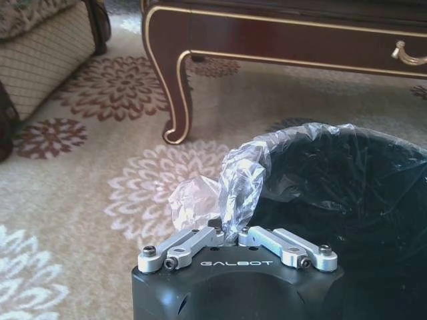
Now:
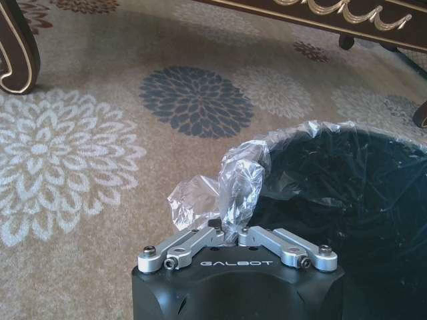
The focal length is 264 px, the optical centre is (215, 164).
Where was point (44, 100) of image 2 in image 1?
[192, 149]
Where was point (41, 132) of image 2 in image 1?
[191, 174]
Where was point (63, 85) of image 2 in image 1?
[204, 137]
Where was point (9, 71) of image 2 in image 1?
[173, 128]
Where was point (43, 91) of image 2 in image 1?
[191, 142]
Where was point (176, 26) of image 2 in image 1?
[289, 81]
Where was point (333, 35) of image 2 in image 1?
out of view
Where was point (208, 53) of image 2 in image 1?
[320, 104]
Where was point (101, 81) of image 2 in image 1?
[232, 133]
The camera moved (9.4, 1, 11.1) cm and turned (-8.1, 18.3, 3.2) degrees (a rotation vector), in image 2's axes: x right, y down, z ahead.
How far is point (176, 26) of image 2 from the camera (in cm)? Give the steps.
Same point in image 1: (289, 81)
Lens distortion: small
With the camera's turn undone = (289, 81) rotated by (8.1, -18.3, -3.2) degrees = (199, 40)
Disparity in x = 199 − 176 = 23 px
Pixels from centre = 199 − 215 = -16 px
Depth = (focal length × move right − pixels from centre × move ahead) ÷ disparity = (264 × 9.4 − (-16) × 11.1) ÷ 23 = (2481.6 − (-177.6)) ÷ 23 = 2659.2 ÷ 23 = 115.6 cm
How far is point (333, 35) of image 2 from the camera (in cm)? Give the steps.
Same point in image 1: out of view, so can't triangulate
Depth by eye ≈ 173.4 cm
